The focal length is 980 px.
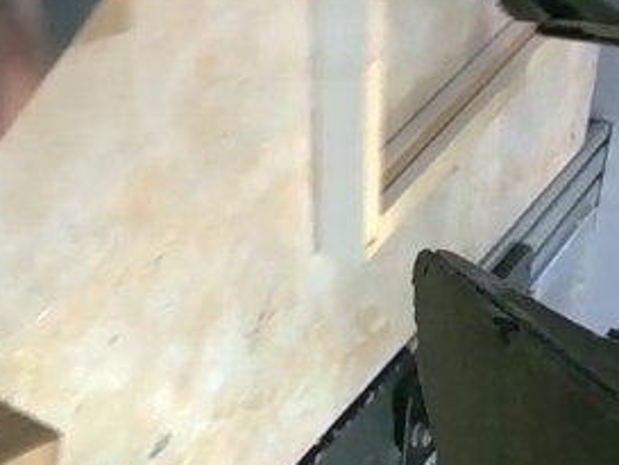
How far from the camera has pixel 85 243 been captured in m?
0.271

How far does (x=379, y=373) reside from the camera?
52.8cm

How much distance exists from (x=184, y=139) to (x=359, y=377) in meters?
0.226

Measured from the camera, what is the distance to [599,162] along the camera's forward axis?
0.864m

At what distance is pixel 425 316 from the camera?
150 mm

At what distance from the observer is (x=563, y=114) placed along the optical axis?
28.54 inches

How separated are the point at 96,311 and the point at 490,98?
0.280 m

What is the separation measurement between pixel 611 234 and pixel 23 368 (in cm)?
72.7

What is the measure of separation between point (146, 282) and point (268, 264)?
0.267 ft

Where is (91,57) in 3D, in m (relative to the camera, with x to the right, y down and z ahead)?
(-0.057, -0.046, 0.249)

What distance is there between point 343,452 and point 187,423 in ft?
0.531

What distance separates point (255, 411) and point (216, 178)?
4.66 inches

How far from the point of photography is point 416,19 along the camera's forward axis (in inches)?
17.30

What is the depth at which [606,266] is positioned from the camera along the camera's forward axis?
0.920 m

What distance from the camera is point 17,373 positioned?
25.9cm

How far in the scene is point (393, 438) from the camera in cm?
55.5

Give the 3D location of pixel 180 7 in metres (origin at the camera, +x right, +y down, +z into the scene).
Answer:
(-0.038, -0.065, 0.279)

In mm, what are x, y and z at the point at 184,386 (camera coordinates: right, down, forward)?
(-45, 53, 346)
